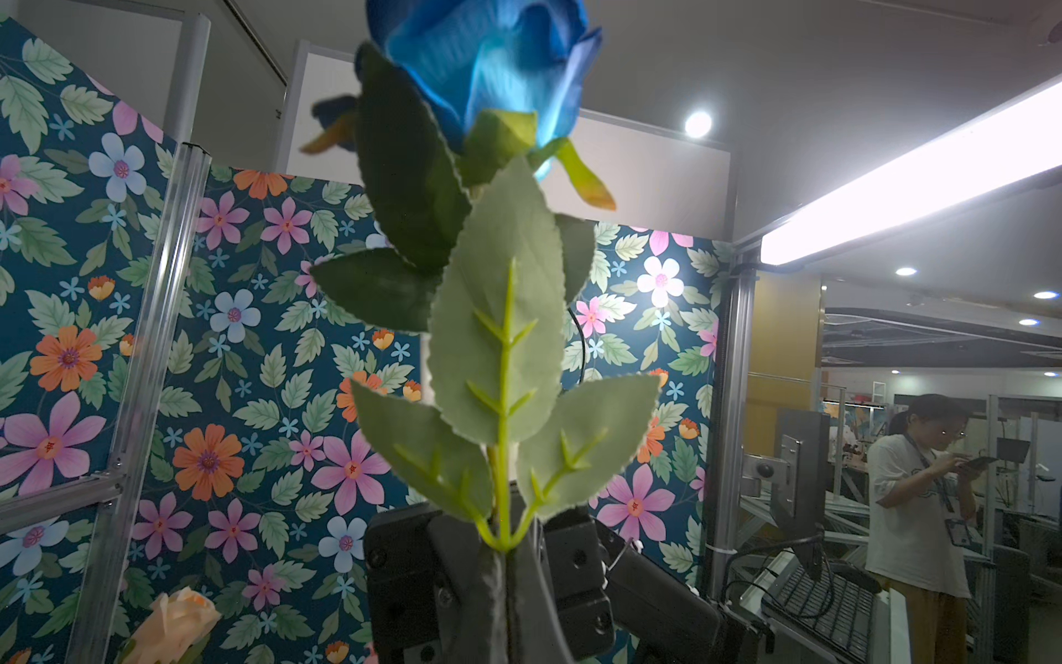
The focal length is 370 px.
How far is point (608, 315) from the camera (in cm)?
68.2
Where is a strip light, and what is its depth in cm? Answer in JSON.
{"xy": [820, 224], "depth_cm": 50.5}
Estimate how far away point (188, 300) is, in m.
0.661
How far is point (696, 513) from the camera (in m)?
0.667
